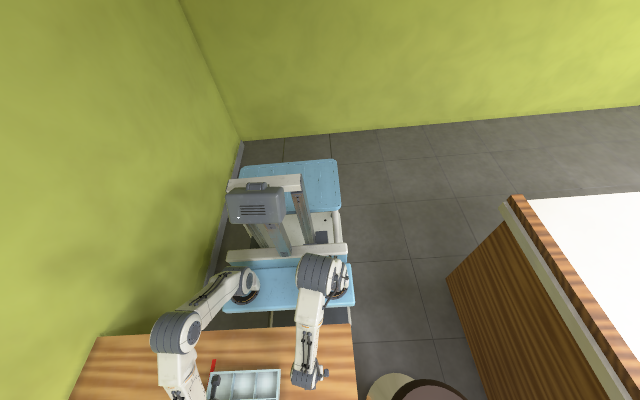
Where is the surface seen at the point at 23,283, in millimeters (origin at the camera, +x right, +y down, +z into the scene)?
(-1096, 309, 878)

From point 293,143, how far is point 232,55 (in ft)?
3.74

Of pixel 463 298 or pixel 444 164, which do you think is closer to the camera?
pixel 463 298

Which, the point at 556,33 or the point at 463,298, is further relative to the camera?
the point at 556,33

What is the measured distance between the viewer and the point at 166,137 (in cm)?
172.6

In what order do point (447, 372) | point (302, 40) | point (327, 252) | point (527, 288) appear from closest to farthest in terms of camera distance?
point (327, 252) → point (527, 288) → point (447, 372) → point (302, 40)

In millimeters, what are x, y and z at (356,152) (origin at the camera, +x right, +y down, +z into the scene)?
(444, -578, 2891)

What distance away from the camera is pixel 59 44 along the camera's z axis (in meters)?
1.06

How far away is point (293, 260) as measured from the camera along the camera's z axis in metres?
1.02

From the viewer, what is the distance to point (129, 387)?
3.272ft

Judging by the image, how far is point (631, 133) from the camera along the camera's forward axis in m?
2.70

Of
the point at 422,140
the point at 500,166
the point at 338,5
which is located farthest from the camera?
the point at 422,140

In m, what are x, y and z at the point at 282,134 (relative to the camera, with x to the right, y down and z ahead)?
(-0.496, -0.866, 3.139)

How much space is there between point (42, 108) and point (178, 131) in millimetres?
908

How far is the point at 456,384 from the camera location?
5.007ft

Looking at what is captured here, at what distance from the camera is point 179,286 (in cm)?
174.2

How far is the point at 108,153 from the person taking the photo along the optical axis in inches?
49.57

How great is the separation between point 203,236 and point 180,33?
173.8 centimetres

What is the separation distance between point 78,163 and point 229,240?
134.7 centimetres

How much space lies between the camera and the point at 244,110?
284.3 centimetres

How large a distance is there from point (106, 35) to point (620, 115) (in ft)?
16.68

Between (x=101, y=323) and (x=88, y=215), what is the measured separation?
1.731 feet

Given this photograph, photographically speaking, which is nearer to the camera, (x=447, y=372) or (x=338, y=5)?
(x=447, y=372)
